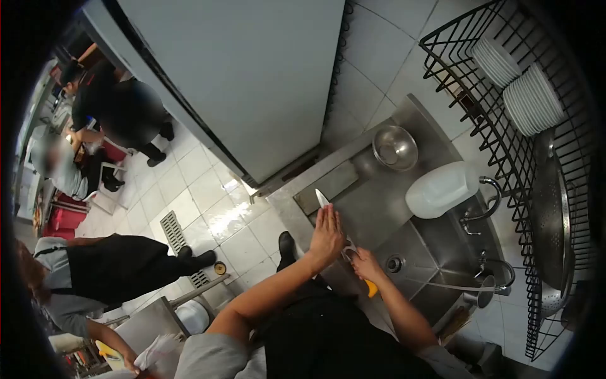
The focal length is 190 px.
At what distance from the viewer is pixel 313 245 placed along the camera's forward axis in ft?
1.54

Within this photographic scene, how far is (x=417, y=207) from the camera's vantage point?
558 mm

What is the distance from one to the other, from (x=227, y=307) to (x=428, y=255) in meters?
0.94

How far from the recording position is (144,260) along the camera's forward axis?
0.86 meters

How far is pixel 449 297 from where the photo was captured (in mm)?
790

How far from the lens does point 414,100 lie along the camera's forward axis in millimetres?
522

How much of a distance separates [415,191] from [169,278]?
5.268 ft

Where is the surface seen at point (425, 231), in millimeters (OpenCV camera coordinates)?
(621, 166, 869)

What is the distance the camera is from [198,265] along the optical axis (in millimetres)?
1269

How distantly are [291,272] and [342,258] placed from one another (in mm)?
204

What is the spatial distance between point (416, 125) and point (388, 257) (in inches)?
25.29

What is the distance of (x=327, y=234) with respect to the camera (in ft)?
1.65

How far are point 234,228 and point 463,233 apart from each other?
1424mm

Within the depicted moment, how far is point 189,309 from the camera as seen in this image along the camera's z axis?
667 mm

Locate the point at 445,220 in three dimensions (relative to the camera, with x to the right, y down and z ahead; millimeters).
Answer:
(587, 89, 665)

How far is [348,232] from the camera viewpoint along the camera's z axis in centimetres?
61.9

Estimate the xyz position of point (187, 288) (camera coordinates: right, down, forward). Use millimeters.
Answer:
(-970, 721, 1233)

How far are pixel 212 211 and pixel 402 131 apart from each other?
4.626 ft
